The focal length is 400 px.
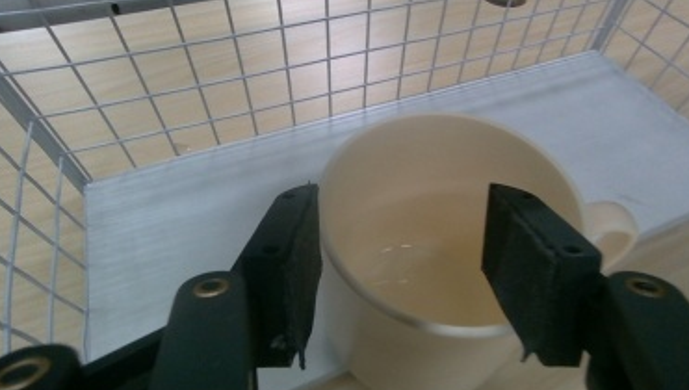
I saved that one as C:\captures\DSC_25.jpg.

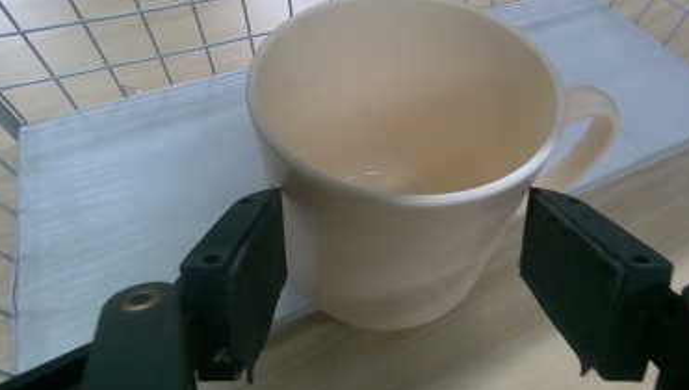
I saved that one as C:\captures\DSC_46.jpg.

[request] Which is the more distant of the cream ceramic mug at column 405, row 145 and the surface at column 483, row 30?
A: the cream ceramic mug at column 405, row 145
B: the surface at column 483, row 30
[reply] A
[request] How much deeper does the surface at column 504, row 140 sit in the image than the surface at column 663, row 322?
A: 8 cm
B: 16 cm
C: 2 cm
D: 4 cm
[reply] A
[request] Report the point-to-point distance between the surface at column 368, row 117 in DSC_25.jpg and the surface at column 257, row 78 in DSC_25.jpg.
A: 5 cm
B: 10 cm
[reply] B
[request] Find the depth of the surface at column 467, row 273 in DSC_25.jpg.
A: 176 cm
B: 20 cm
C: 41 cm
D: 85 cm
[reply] B
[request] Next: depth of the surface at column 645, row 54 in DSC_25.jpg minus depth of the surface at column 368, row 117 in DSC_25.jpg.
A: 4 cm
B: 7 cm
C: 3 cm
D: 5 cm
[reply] B
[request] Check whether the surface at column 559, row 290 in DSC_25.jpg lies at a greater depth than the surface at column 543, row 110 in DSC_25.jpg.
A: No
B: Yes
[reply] A
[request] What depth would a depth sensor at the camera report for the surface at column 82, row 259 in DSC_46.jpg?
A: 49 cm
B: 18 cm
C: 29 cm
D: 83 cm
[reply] B
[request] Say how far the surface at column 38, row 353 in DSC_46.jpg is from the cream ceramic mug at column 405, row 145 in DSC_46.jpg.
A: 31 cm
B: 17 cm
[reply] B
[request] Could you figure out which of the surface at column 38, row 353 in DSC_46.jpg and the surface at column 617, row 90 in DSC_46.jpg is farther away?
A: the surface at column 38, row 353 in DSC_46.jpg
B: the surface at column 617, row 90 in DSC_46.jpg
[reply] B
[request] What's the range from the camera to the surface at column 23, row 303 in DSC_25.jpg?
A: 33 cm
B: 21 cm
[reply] B
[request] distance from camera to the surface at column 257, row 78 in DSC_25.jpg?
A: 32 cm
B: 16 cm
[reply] A
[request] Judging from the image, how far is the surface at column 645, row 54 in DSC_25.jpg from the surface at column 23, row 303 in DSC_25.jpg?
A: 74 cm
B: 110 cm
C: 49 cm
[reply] C
